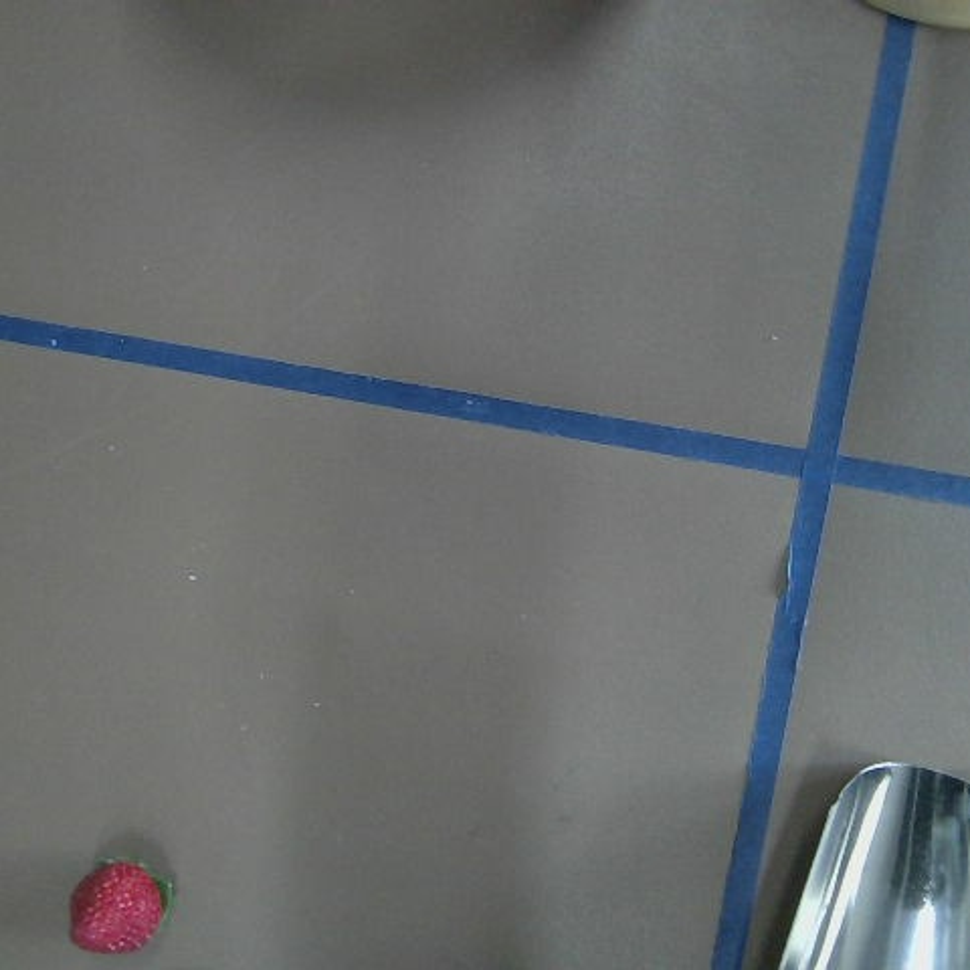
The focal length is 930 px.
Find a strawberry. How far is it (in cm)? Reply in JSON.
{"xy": [120, 906], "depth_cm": 32.9}
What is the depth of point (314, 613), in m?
0.346
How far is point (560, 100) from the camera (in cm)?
34.0
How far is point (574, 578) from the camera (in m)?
0.333
